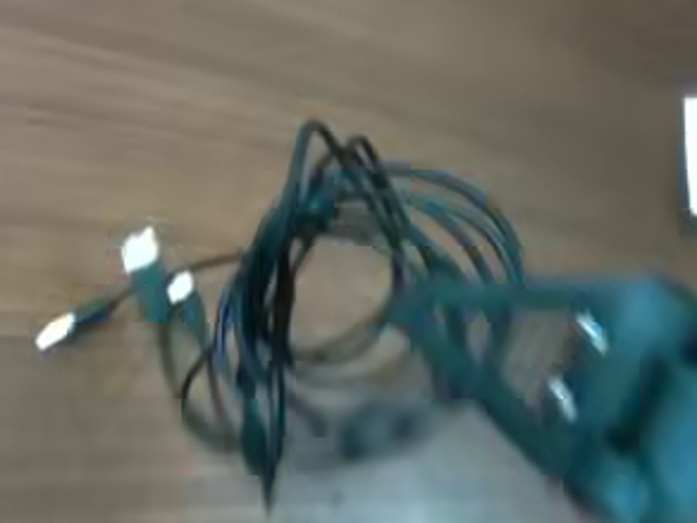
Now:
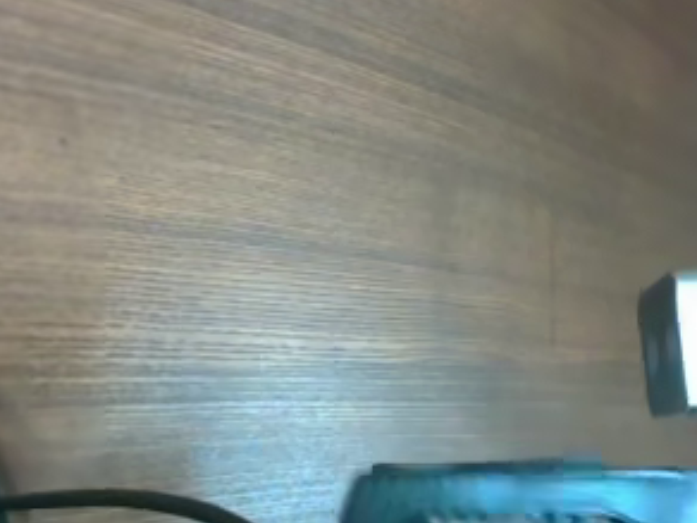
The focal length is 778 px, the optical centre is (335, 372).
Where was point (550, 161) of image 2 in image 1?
[612, 193]
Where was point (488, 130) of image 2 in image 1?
[549, 167]
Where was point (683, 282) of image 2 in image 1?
moved
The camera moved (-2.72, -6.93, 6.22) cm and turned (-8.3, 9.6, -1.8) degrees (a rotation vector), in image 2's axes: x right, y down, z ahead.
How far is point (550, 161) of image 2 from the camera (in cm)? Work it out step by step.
In image 1: (612, 193)
Lens distortion: small
With the camera's turn undone = (612, 193) rotated by (8.3, -9.6, 1.8) degrees = (488, 87)
Shift in y = 87 − 161 = -74 px
Pixels from centre = 87 − 372 = -285 px
Depth = (focal length × move down − pixels from centre × move ahead) / shift = (778 × (-6.93) − (-285) × 6.22) / (-74) = (-5391.54 − (-1772.7)) / (-74) = -3618.84 / (-74) = 48.9 cm
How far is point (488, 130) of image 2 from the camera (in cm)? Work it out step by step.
In image 1: (549, 167)
Lens distortion: small
With the camera's turn undone = (549, 167) rotated by (8.3, -9.6, 1.8) degrees = (429, 55)
Shift in y = 55 − 130 = -75 px
Pixels from centre = 55 − 372 = -317 px
Depth = (focal length × move down − pixels from centre × move ahead) / shift = (778 × (-6.93) − (-317) × 6.22) / (-75) = (-5391.54 − (-1971.74)) / (-75) = -3419.8 / (-75) = 45.6 cm
